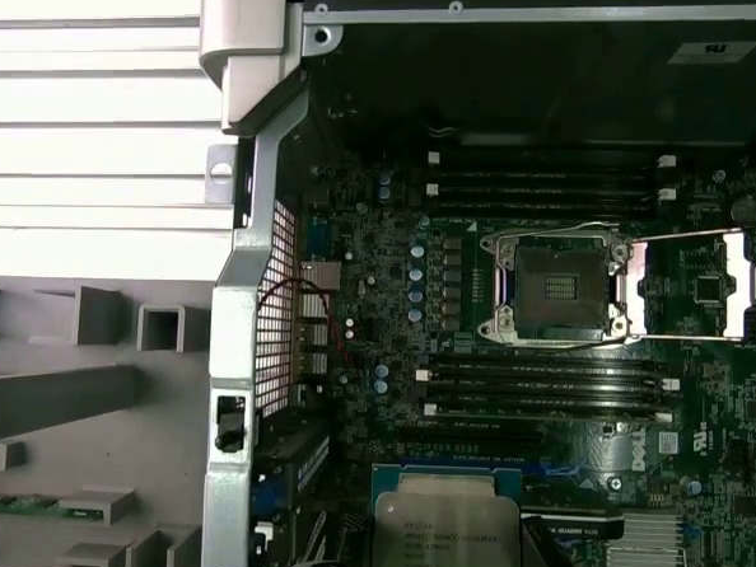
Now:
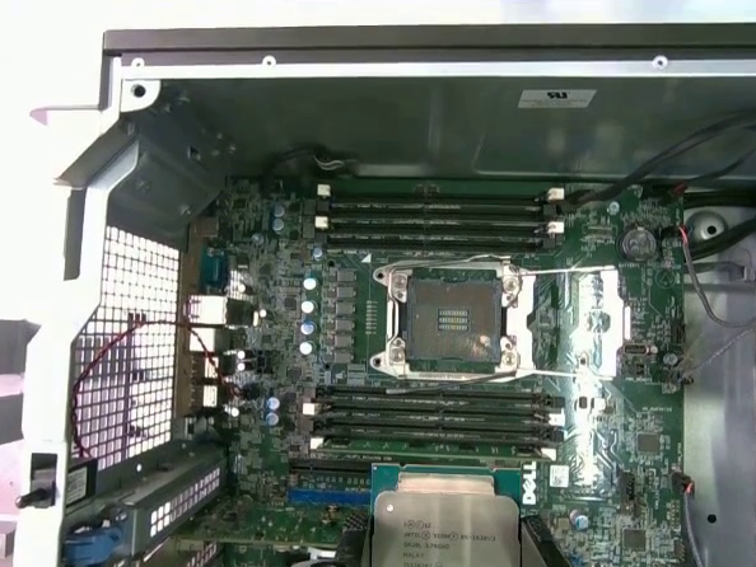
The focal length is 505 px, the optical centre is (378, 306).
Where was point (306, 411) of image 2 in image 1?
[419, 377]
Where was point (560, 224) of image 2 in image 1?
[672, 191]
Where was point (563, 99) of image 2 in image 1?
[718, 54]
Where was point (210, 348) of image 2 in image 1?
[324, 314]
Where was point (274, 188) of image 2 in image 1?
[378, 158]
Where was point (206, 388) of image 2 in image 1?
[315, 356]
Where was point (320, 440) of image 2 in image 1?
[433, 406]
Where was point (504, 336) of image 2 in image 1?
[612, 303]
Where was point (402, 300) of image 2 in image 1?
[510, 268]
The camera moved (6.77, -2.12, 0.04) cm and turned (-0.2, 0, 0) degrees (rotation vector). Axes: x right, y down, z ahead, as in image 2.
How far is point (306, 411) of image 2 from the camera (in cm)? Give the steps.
Match in image 1: (419, 377)
Lens distortion: small
With the camera's turn undone = (419, 377) rotated by (0.2, 0, 0) degrees = (419, 375)
Disparity in x = 419 − 306 = 113 px
Pixels from centre = 419 − 378 = 41 px
Depth = (focal length × move right − pixels from centre × move ahead) / disparity = (505 × 6.77 − 41 × 0.04) / 113 = (3418.85 − 1.64) / 113 = 3417.21 / 113 = 30.2 cm
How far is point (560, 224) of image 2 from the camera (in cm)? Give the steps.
Match in image 1: (672, 191)
Lens distortion: small
With the camera's turn undone = (672, 191) rotated by (0.2, 0, 0) degrees = (672, 189)
Disparity in x = 672 − 560 = 112 px
Pixels from centre = 672 − 378 = 294 px
Depth = (focal length × move right − pixels from centre × move ahead) / disparity = (505 × 6.77 − 294 × 0.04) / 112 = (3418.85 − 11.76) / 112 = 3407.09 / 112 = 30.4 cm
